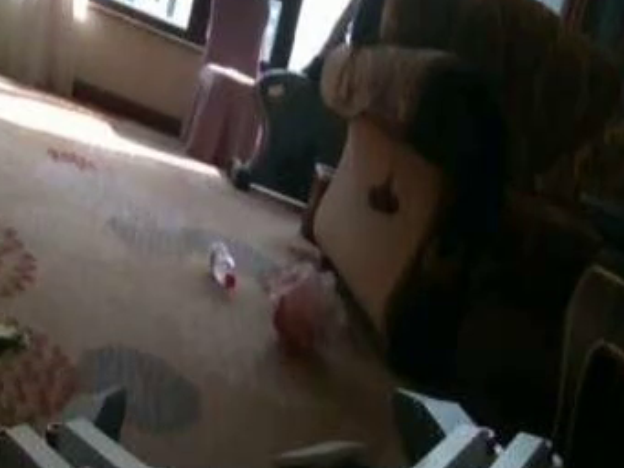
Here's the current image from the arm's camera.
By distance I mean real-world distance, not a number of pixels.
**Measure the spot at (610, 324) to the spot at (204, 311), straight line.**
0.88 m

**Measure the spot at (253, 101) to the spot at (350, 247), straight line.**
1.62 m

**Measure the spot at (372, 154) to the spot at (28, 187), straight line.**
1.14 m

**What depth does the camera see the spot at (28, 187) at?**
1.77 m

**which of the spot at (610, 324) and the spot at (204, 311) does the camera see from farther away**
the spot at (204, 311)

